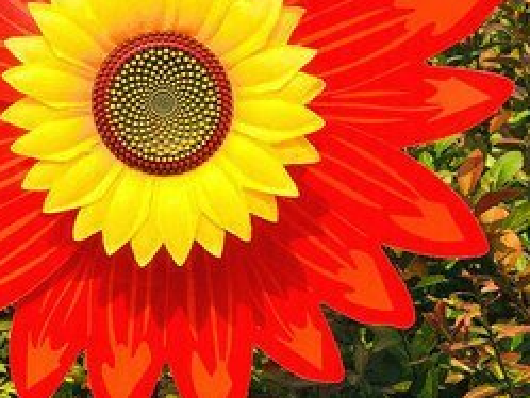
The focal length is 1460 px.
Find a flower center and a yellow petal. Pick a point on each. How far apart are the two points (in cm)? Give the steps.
Flower center: pixel (162, 103), depth: about 75.4 cm
Yellow petal: pixel (126, 209), depth: about 75.5 cm
Gap in the image plane: about 5.8 cm
Depth gap = 75.5 - 75.4 = 0.1 cm
Distance = sqrt(gap in the image plane^2 + depth gap^2) = sqrt(5.8^2 + 0.1^2) = 5.8 cm
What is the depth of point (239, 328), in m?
0.789
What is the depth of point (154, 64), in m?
0.749
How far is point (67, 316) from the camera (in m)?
0.799
